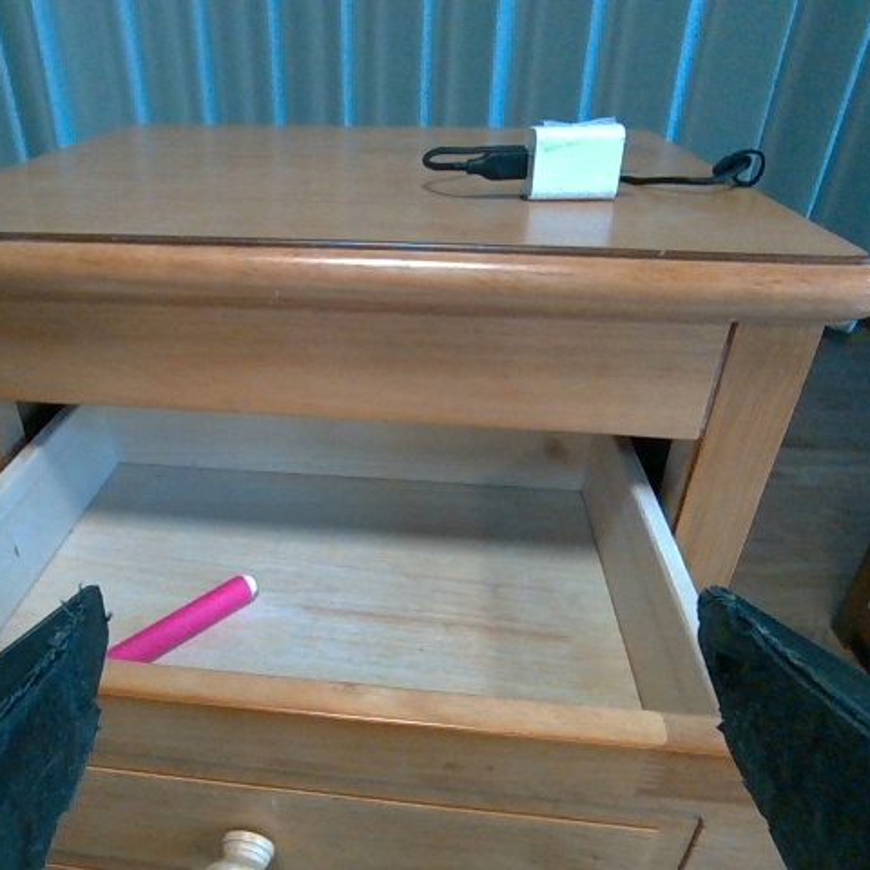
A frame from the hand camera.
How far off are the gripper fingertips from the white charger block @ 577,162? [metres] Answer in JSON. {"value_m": 0.331}
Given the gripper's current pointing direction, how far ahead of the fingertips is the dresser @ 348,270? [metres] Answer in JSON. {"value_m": 0.230}
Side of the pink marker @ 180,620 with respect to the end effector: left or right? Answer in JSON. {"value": "left"}
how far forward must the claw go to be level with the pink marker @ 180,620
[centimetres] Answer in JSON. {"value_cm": 20.9}
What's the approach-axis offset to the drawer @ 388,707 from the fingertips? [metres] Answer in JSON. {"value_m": 0.075}
